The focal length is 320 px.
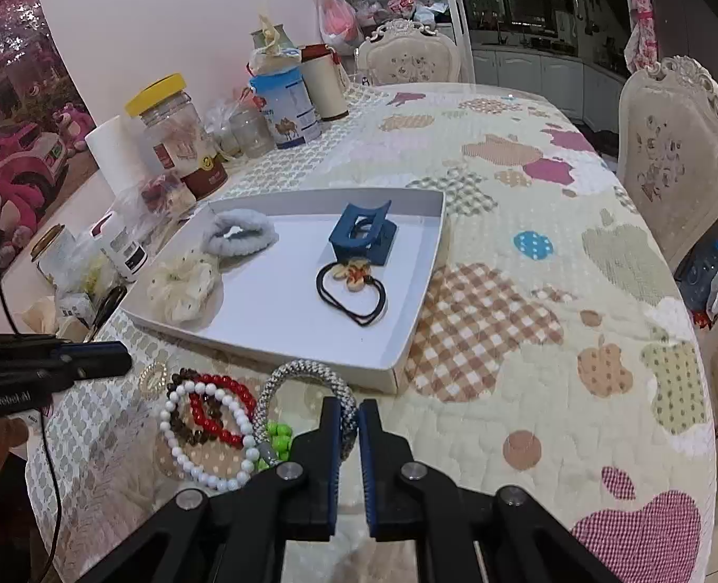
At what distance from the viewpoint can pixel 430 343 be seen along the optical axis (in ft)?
0.755

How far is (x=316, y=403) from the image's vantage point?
0.216 m

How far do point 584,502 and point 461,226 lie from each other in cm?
26.9

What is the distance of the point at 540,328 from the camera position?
0.216 meters

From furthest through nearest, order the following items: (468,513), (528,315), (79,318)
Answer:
(79,318) → (528,315) → (468,513)

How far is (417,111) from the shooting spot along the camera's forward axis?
0.618 metres

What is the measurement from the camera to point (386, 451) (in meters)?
0.086

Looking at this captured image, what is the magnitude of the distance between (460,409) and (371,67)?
5.016 feet

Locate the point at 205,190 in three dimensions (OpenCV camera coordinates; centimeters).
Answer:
(-28.9, -20.1, 54.5)

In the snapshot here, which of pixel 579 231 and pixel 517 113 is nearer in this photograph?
pixel 579 231

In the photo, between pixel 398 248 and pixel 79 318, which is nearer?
pixel 398 248

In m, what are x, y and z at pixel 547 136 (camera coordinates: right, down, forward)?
(0.331, -0.280, 0.448)

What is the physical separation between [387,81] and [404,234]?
4.443ft

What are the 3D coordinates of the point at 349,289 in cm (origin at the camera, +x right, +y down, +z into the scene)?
(-0.9, -0.1, 28.1)

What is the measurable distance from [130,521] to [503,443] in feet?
0.959

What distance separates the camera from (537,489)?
14.2cm

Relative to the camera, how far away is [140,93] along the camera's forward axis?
36.7 cm

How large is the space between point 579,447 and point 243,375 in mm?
256

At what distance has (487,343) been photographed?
0.720ft

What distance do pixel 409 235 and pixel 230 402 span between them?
0.738 feet

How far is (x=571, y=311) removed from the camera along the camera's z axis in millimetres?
219

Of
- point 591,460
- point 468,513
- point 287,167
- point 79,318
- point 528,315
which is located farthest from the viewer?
point 287,167

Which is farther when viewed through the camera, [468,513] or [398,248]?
[398,248]
